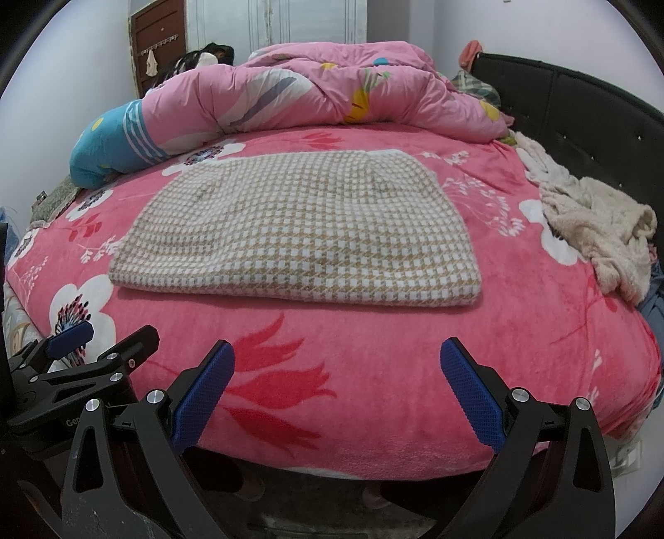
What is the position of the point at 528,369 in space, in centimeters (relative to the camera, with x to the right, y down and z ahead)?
(18.2, 9.3, 18.2)

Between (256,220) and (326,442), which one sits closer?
(326,442)

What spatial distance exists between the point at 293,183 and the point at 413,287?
0.202 metres

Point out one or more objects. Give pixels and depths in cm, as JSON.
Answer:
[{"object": "pink floral bedspread", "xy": [373, 353], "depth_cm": 21.5}, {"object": "folded houndstooth garment", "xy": [298, 236], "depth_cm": 25.5}]

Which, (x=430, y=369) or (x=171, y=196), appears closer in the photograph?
(x=430, y=369)

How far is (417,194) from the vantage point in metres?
0.337

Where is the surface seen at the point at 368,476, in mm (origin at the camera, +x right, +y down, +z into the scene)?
(26, 185, 176)

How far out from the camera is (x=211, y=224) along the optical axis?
0.946ft

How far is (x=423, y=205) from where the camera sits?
0.317m

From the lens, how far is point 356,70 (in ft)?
1.905

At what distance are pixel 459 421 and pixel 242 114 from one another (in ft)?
2.816

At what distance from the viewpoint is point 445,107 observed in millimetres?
613

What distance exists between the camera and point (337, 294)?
0.240 metres

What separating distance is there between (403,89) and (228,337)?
779 mm

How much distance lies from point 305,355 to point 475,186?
44.0cm

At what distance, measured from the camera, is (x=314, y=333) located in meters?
0.228

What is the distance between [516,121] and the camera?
29.48 inches

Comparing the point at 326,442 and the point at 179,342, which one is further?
the point at 179,342
